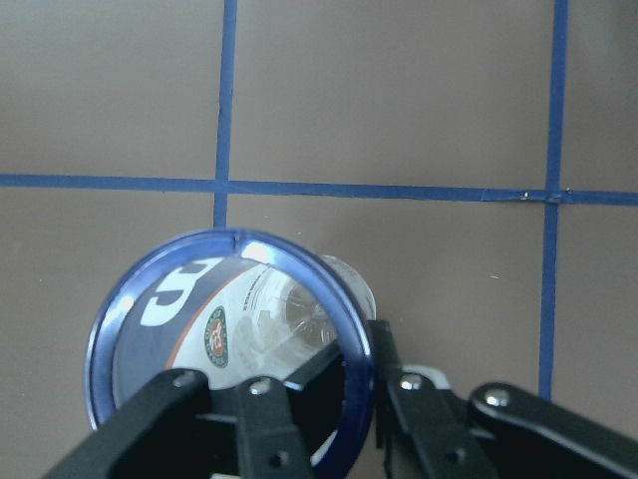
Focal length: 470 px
the spot at pixel <511, 252> range from camera:
33.7 cm.
farther from viewpoint the spot at pixel <61, 68> vs the spot at pixel <171, 424>:
The spot at pixel <61, 68>.
real distance the spot at pixel <307, 464> to the spot at pixel <199, 32>:
35.1 cm.
lens-to-spot at pixel <583, 169> distance:
33.7 cm.
deeper of the spot at pixel <199, 32> and the spot at pixel <307, 464>:
The spot at pixel <199, 32>.
